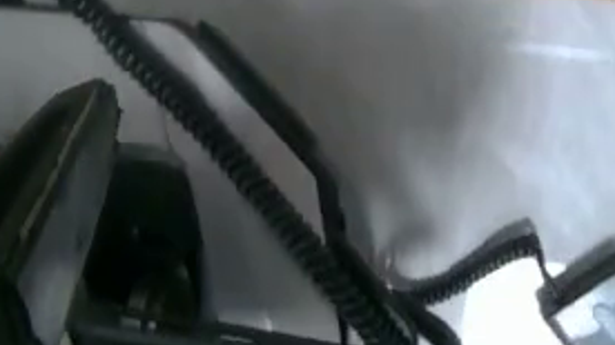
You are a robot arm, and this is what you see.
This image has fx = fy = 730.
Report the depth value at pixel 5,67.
22.4 inches
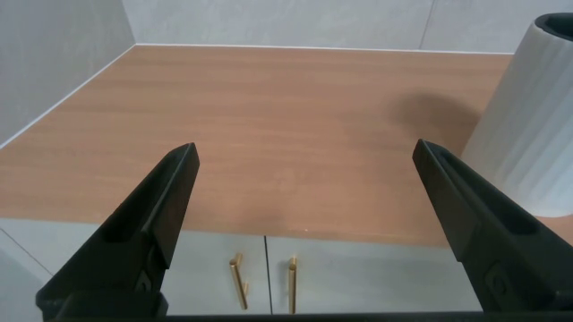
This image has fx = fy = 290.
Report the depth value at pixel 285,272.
17.3 inches
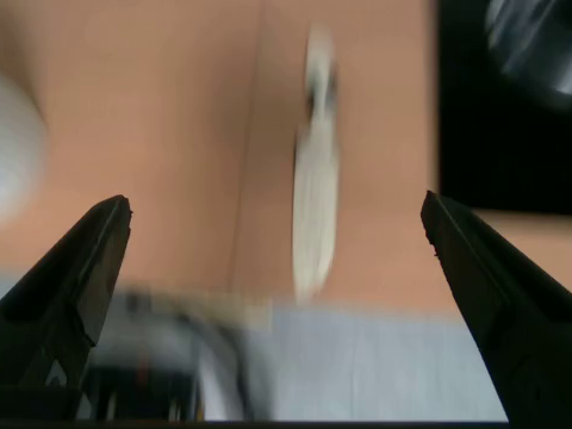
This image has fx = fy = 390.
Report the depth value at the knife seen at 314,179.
16.2 inches
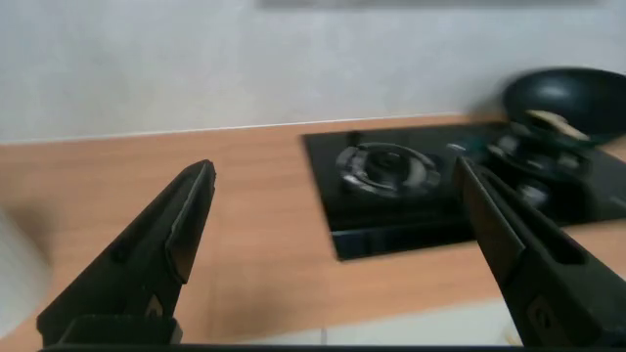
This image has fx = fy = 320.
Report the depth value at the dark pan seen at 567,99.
27.7 inches
